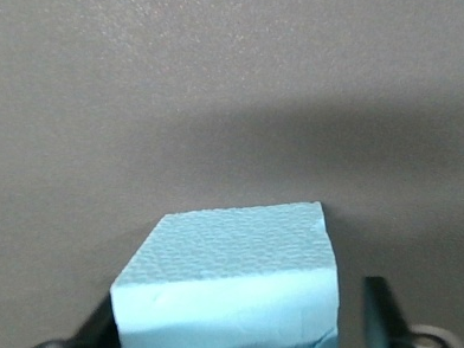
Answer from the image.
Operator: The gripper tips — how far from the block located at column 226, row 315, in centimetres?
Robot: 5.5
